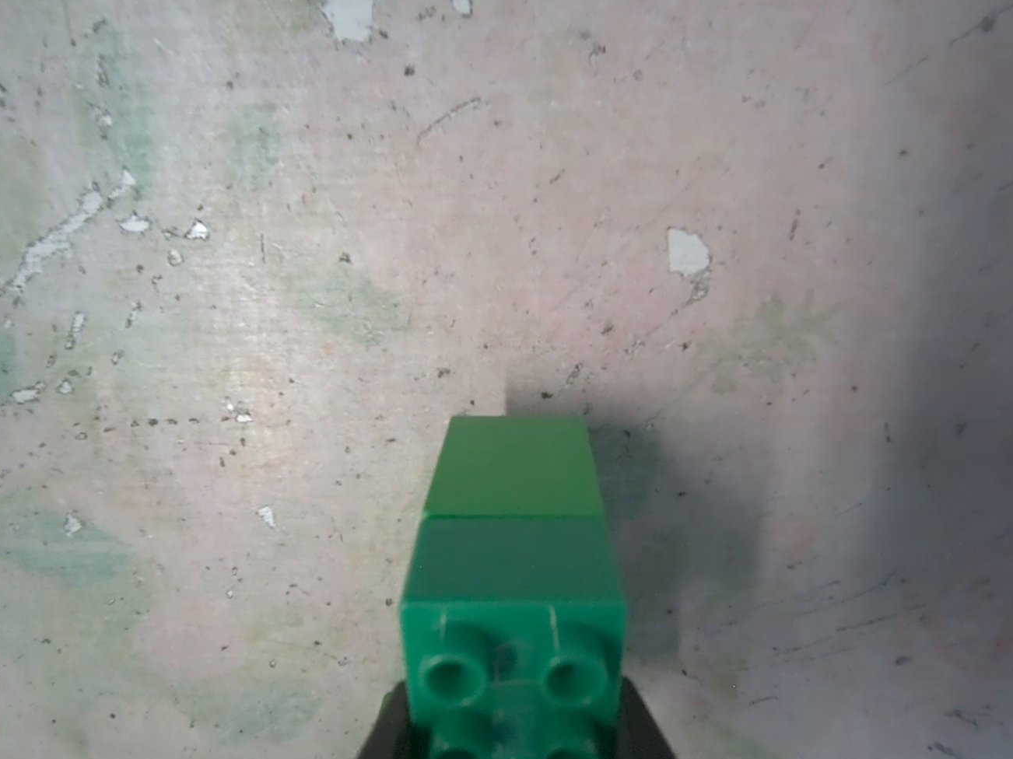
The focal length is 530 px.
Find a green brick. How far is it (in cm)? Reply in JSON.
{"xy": [510, 606], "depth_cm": 7.5}
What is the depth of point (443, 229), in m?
0.133
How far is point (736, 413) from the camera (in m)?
0.142
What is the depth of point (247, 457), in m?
0.154
